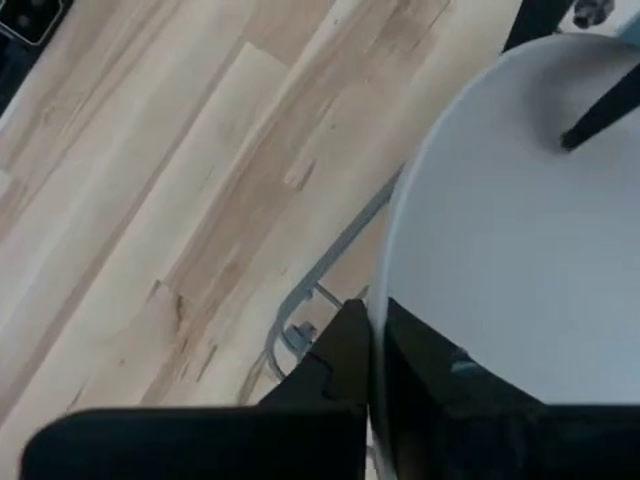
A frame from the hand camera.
The z-distance from the camera to the point at (143,239) is 14.2 inches.
The point at (175,280) lies at roughly 14.2 inches from the camera.
The estimated distance from the point at (143,239) to the point at (236,95) is 5.6 inches.
Measured from the camera, the point at (131,171) is 14.2 inches away.
From the viewpoint of this photo, the point at (236,95) is 14.0 inches away.
From the viewpoint of this photo, the point at (308,39) is 13.9 inches away.
